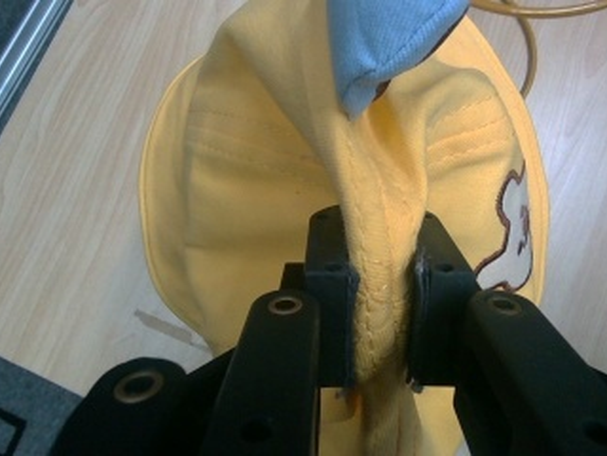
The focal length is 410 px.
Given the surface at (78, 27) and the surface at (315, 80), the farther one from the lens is the surface at (78, 27).
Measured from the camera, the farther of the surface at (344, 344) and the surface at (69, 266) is the surface at (69, 266).
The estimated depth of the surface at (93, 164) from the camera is fifteen inches.
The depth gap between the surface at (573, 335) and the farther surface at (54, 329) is two inches.
